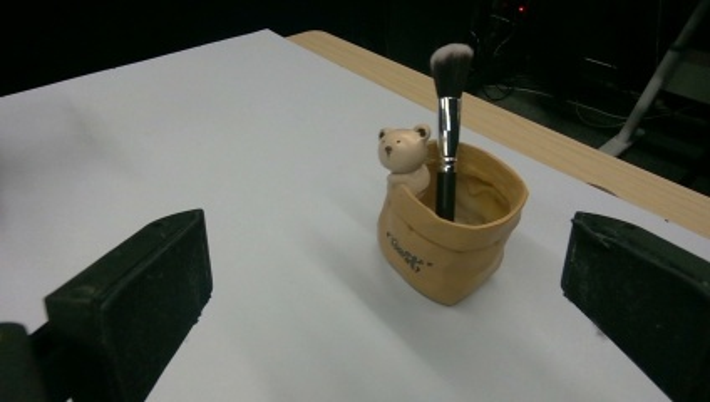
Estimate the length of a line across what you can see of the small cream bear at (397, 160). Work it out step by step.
Actual size ≈ 2.4 cm
Opposite edges: (380, 160), (424, 160)
Size in the image = 424 - 380 = 44 px
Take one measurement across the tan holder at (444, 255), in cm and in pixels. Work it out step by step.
Actual size ≈ 9.3 cm
Opposite edges: (402, 276), (500, 161)
Size in the image = sqrt((500 - 402)^2 + (276 - 161)^2) = 151 px
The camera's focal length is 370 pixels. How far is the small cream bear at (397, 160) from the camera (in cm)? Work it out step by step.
Depth = focal length * actual size / size in the image = 370 * 2.4 / 44 = 20.2 cm
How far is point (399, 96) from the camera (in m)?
0.440
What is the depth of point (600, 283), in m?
0.079
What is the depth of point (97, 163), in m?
0.349
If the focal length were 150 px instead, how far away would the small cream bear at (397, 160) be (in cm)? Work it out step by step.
Depth = focal length * actual size / size in the image = 150 * 2.4 / 44 = 8.2 cm
